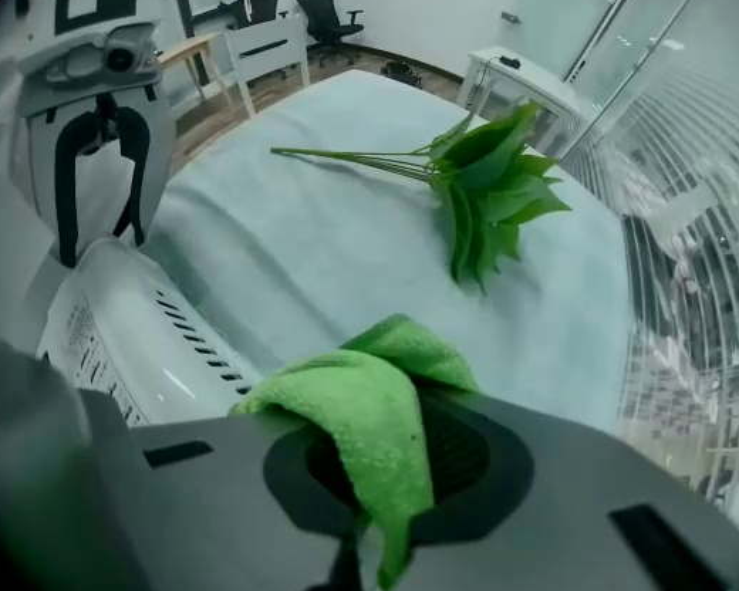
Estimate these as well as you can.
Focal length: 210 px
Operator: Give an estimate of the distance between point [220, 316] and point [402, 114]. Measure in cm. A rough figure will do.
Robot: Roughly 34 cm
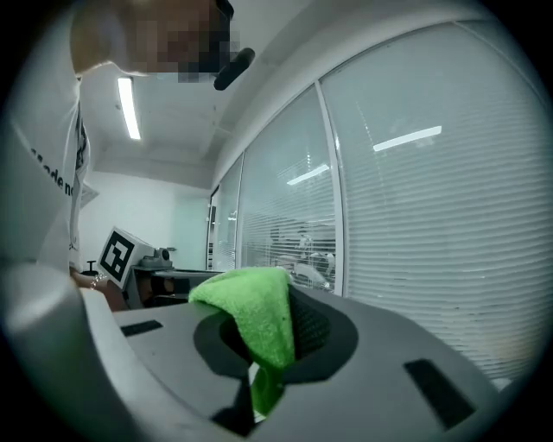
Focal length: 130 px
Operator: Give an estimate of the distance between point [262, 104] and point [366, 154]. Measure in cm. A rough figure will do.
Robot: Roughly 151 cm
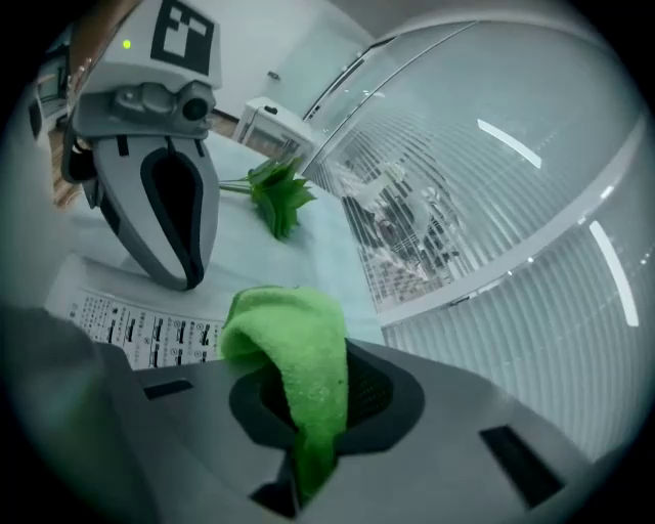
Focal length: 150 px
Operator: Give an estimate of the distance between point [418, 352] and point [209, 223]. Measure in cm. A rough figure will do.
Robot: Roughly 41 cm
